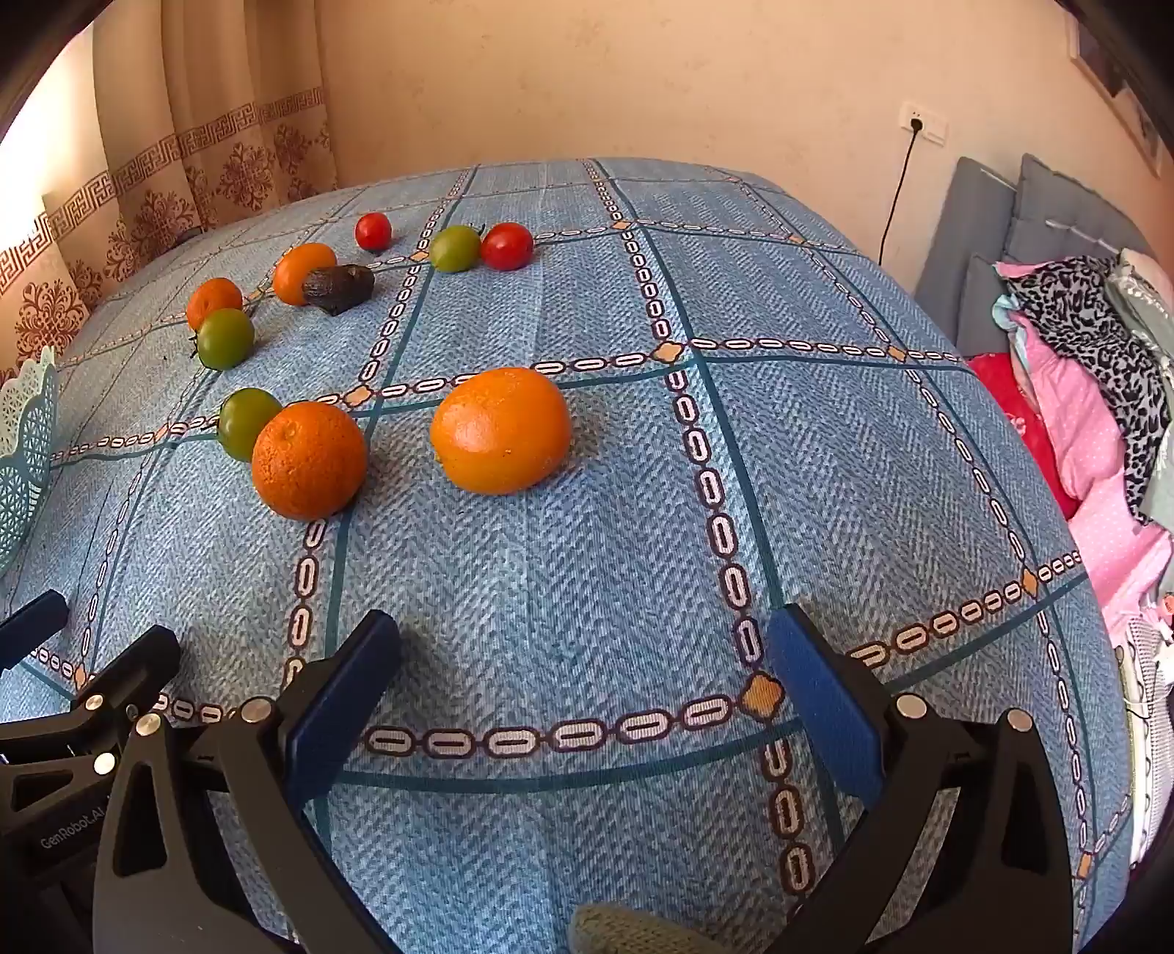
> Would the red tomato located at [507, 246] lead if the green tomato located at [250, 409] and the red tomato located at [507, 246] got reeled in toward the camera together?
No.
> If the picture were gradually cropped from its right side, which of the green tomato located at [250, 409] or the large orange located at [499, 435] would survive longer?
The green tomato.
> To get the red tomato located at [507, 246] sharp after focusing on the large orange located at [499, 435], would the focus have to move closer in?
No.
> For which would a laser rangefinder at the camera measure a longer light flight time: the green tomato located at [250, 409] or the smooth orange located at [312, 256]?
The smooth orange.
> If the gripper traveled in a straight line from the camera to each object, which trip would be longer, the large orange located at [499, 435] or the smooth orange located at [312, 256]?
The smooth orange.
